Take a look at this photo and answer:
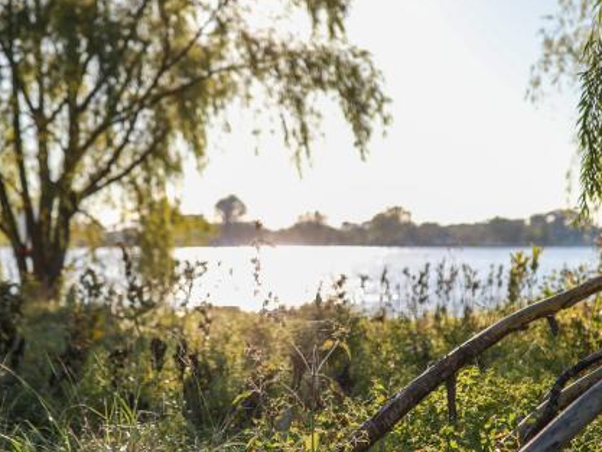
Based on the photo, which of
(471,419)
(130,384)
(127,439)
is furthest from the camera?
(130,384)

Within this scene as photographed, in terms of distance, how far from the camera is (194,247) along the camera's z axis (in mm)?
14756

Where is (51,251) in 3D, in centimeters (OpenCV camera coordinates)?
(-411, 44, 1442)

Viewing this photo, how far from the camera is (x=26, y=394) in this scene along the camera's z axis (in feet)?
22.3

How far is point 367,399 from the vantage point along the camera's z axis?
6.05 meters

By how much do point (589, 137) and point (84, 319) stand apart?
5057mm

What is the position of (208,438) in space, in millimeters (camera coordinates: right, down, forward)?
(-602, 1379, 5630)

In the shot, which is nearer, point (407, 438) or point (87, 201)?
point (407, 438)

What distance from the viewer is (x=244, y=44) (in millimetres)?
13860

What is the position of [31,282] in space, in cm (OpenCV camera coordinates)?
(-392, 82, 1270)

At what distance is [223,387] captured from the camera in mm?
6599

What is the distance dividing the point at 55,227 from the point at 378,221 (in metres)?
6.51

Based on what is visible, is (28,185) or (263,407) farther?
(28,185)

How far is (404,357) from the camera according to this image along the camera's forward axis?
23.0 feet

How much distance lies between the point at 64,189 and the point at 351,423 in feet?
34.0

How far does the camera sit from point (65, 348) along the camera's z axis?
7738mm

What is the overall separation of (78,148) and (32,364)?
23.1 feet

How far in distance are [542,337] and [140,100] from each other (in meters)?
8.54

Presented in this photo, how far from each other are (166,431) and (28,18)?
9193mm

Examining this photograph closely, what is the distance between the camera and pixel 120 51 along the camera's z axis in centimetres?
1314

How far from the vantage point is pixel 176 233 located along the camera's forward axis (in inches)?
568

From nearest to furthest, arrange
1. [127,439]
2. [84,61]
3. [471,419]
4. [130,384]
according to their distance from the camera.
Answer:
[471,419]
[127,439]
[130,384]
[84,61]

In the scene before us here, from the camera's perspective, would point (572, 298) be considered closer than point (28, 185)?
Yes
